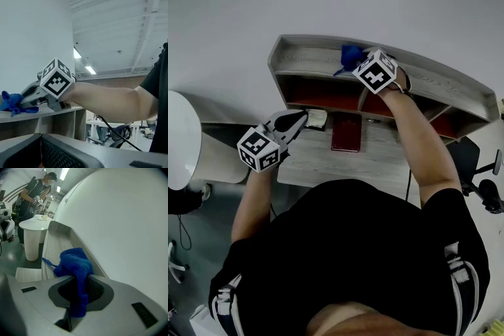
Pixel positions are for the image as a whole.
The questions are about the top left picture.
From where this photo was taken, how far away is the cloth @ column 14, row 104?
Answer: I'd estimate 24.5 cm.
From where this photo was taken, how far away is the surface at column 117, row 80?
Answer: I'd estimate 563.4 cm.
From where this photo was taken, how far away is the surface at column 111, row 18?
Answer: I'd estimate 201.5 cm.
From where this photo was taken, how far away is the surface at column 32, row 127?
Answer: I'd estimate 28.3 cm.
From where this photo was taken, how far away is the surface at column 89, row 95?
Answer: I'd estimate 30.8 cm.
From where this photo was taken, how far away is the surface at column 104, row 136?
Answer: I'd estimate 319.4 cm.
